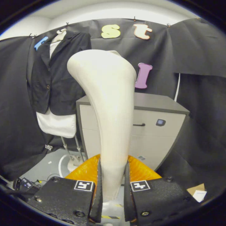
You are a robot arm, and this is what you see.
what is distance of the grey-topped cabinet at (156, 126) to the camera It's about 0.416 m away.
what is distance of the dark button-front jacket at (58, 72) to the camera It's about 0.466 m away.
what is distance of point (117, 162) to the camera It's about 0.099 m away.
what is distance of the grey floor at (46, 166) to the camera It's about 0.959 m away.
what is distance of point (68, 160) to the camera It's about 1.186 m away.
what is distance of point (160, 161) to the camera It's about 0.507 m away.
